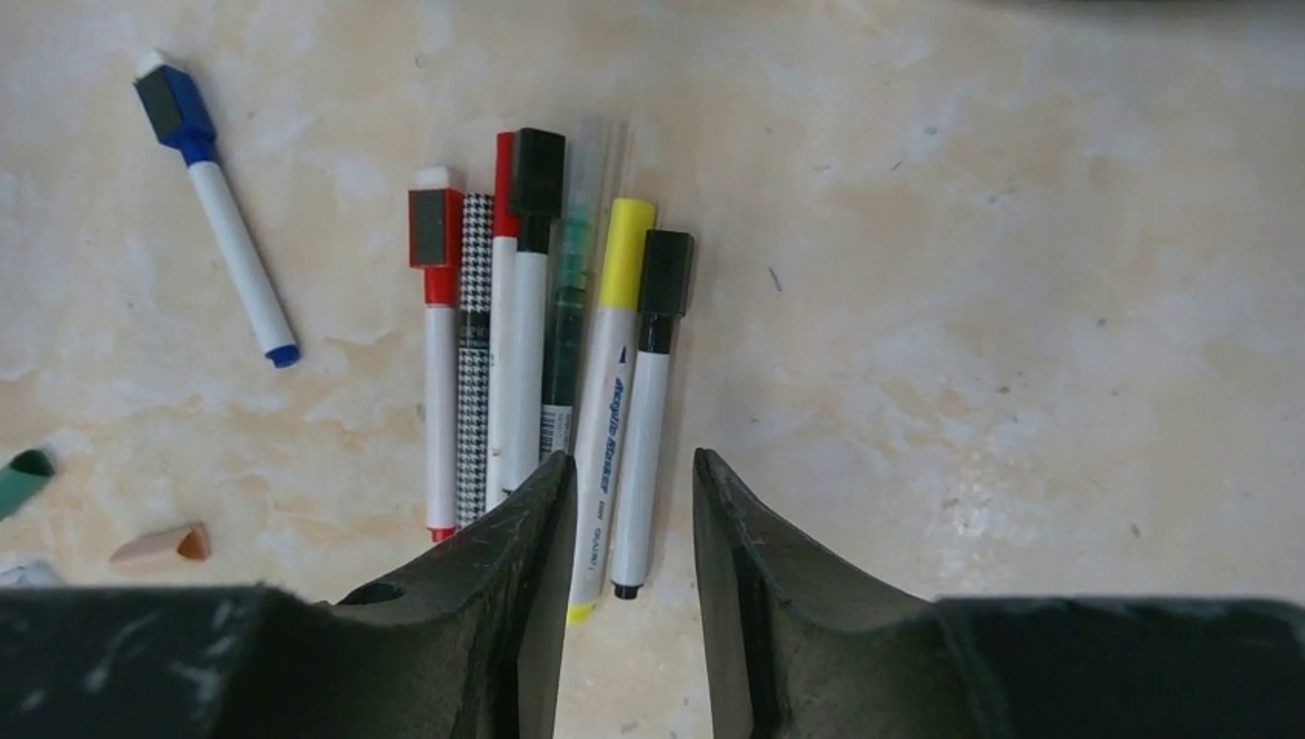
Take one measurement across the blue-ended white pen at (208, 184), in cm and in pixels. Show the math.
Physical size ≈ 11.2 cm
Edges: (150, 52), (288, 365)
Size in the image = √((288 - 150)² + (365 - 52)²) = 342 px
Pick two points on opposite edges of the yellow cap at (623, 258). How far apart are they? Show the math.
Physical size ≈ 3.0 cm
Edges: (614, 305), (636, 198)
Size in the image = √((636 - 614)² + (305 - 198)²) = 109 px
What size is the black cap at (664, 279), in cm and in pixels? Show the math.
Physical size ≈ 2.3 cm
Edges: (661, 315), (670, 231)
Size in the image = √((670 - 661)² + (315 - 231)²) = 84 px
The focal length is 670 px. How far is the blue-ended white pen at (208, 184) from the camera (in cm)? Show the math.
Depth = focal length · physical size / size in the image = 670 · 11.2 / 342 = 21.9 cm
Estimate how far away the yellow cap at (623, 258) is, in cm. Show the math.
Depth = focal length · physical size / size in the image = 670 · 3.0 / 109 = 18.4 cm
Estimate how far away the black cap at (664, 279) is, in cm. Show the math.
Depth = focal length · physical size / size in the image = 670 · 2.3 / 84 = 18.3 cm
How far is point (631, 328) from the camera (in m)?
0.189
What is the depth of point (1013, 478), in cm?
17.5
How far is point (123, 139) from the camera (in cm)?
22.9
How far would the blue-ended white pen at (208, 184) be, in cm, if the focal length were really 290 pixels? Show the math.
Depth = focal length · physical size / size in the image = 290 · 11.2 / 342 = 9.5 cm
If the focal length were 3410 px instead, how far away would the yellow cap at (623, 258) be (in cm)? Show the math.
Depth = focal length · physical size / size in the image = 3410 · 3.0 / 109 = 93.9 cm
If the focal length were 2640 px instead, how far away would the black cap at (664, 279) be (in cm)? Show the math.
Depth = focal length · physical size / size in the image = 2640 · 2.3 / 84 = 72.3 cm
